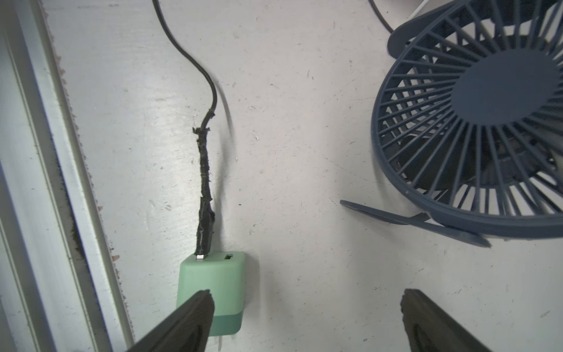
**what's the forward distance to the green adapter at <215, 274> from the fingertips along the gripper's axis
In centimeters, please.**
2.6cm

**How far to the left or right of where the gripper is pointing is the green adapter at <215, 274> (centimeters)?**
left 5.4cm

